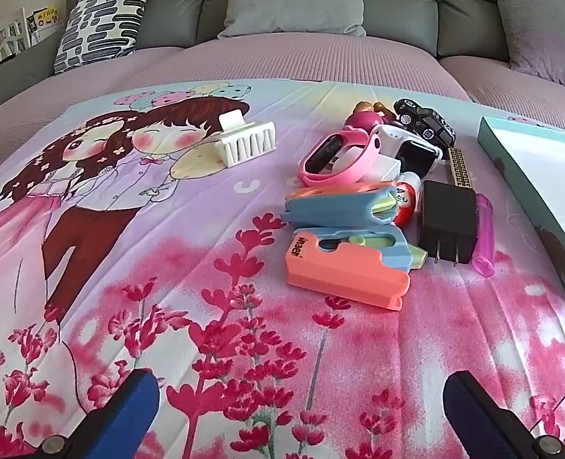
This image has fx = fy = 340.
Input: Give me the range from the camera to the orange utility knife at [345, 273]. I need it in centimeters.
Output: 17.6
Input: Let me know the depth of the purple lighter at [485, 240]. I need it in centimeters.
Output: 19.8
Input: In this photo, does the white hair clip at [246, 141] lie less than 70 centimetres from the point the shot was taken from?
Output: yes
Input: Is it the black charger at [447, 222] or the black toy car at [424, 117] that's farther from the camera?
Output: black toy car
Input: What margin of depth does the white smartwatch at [411, 149] have over point [120, 392]? I need it in centimeters.
Output: 17.7
Input: Quick one: point [395, 222] or point [419, 396], which is farther out from the camera?
Output: point [395, 222]
Input: Estimate the distance from the camera to point [38, 156]. I need it in centimeters.
Output: 36.5
